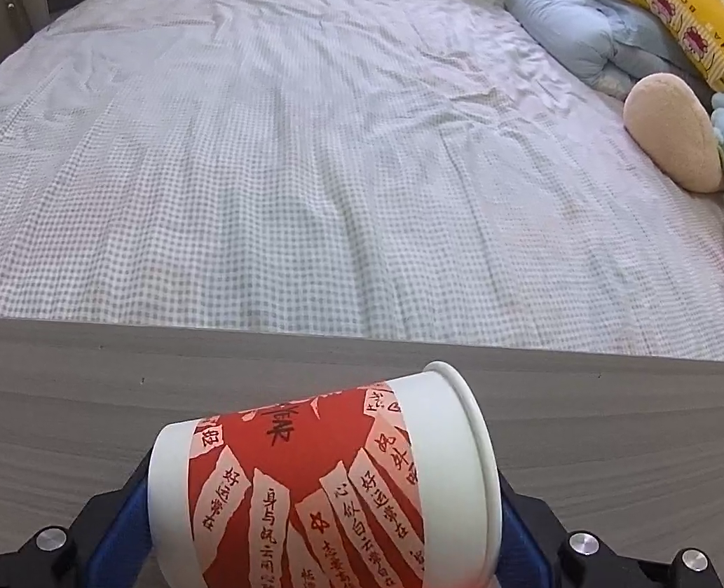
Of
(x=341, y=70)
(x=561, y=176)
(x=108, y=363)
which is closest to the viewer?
(x=108, y=363)

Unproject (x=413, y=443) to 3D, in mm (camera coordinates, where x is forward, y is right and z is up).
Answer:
(90, 12, -33)

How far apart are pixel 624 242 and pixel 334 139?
1.175 feet

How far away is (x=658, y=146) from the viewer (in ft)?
2.042

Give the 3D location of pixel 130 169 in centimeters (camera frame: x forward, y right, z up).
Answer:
(35.3, -21.4, 12.3)

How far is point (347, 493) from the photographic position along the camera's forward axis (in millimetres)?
84

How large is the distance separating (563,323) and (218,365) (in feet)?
0.986

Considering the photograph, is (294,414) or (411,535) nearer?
(411,535)

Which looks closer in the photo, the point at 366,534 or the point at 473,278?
the point at 366,534

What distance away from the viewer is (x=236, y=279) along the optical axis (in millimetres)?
302

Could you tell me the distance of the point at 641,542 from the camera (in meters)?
0.149

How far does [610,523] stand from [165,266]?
32.3 centimetres

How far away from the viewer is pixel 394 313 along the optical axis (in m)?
0.313

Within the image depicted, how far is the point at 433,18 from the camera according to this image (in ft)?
2.727

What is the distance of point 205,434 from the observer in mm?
98

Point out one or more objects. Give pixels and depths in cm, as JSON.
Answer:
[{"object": "red-and-white paper cup", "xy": [303, 467], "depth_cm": 8.8}, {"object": "grey wooden table", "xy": [37, 404], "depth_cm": 13.3}, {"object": "bed", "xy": [282, 152], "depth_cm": 40.0}]

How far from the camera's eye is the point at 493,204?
0.422m

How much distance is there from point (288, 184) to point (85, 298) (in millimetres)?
198
